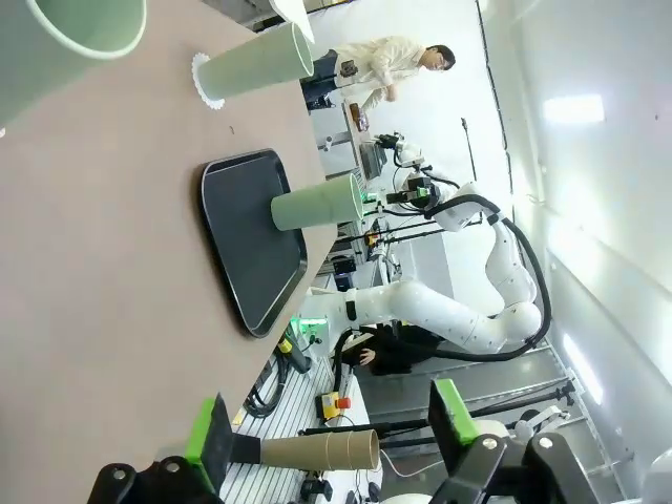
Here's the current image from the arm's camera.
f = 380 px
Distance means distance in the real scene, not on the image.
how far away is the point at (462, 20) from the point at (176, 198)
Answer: 3494mm
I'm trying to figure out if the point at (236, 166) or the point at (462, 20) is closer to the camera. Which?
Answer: the point at (236, 166)
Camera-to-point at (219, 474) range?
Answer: 102mm
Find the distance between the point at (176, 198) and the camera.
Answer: 420mm
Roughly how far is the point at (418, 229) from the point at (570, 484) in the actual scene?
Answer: 2844mm
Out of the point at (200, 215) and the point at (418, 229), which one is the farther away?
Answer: the point at (418, 229)
